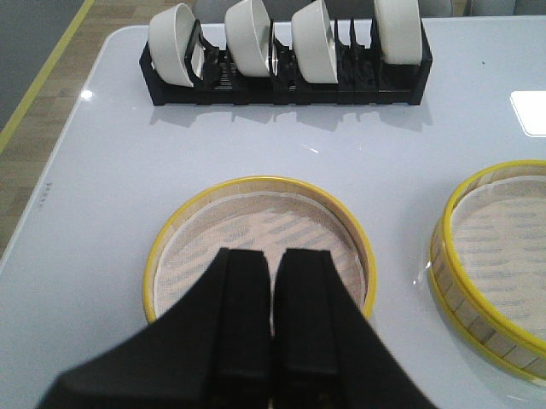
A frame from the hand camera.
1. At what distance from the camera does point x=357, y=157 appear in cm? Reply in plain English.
Point x=357, y=157 appears at a camera distance of 56.4cm.
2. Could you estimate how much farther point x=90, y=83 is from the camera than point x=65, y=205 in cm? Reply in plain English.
How much farther point x=90, y=83 is than point x=65, y=205 from the camera: 14.7cm.
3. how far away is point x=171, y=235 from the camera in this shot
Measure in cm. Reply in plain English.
In this image, the depth of point x=171, y=235 is roughly 44.5cm.
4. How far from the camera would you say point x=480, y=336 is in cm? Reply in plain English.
In this image, the depth of point x=480, y=336 is roughly 38.7cm.
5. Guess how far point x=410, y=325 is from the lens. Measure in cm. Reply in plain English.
From the lens, point x=410, y=325 is about 42.1cm away.
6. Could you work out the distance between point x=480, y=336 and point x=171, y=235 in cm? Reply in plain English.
The real-world distance between point x=480, y=336 and point x=171, y=235 is approximately 31.6cm.
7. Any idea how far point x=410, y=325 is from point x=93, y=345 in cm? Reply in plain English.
The straight-line distance between point x=410, y=325 and point x=93, y=345 is 31.9cm.
